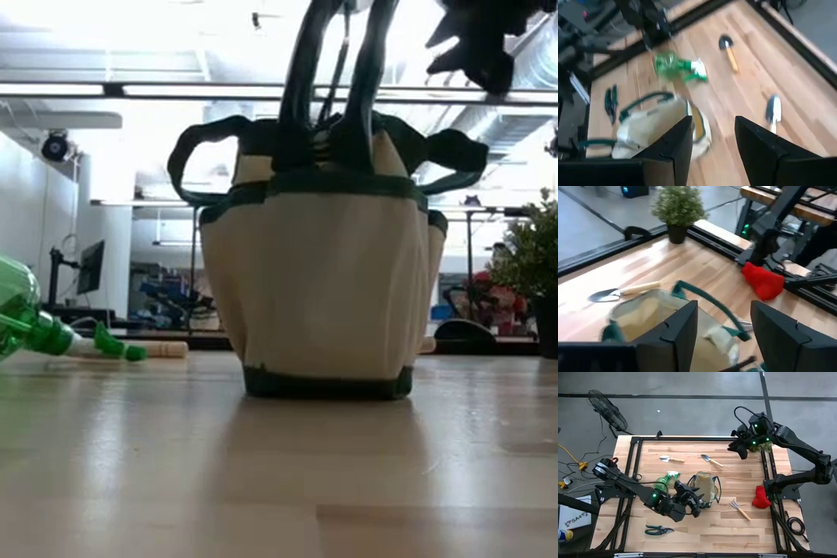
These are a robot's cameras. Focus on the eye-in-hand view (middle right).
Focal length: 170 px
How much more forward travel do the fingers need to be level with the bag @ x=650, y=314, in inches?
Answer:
6.6
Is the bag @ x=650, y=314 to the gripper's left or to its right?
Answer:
left
